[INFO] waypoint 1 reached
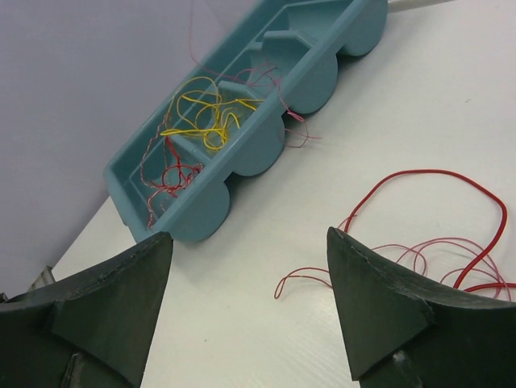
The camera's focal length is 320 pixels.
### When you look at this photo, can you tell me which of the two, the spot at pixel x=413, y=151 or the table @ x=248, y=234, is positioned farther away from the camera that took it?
table @ x=248, y=234

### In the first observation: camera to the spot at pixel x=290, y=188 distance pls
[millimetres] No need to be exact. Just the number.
417

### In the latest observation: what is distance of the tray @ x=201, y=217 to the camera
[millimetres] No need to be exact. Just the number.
410

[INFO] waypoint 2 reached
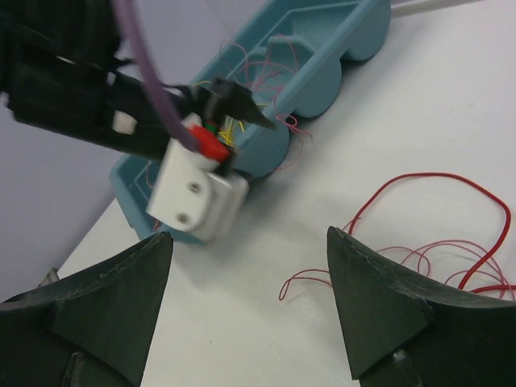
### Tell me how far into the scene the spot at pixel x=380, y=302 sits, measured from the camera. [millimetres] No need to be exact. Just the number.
84

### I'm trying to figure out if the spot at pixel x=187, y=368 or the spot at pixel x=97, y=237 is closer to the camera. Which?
spot at pixel x=187, y=368

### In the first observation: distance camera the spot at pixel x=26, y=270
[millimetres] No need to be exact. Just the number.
684

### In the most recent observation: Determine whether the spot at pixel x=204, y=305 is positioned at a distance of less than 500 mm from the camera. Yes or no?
yes

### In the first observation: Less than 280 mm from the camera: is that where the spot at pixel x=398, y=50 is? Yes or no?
no

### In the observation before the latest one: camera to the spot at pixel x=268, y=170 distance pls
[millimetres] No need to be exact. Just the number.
462

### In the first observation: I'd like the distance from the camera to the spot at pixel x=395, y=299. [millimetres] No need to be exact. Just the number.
75

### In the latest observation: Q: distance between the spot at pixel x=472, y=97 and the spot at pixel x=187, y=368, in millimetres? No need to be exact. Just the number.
437

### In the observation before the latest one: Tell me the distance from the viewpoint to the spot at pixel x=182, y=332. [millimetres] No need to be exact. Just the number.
383

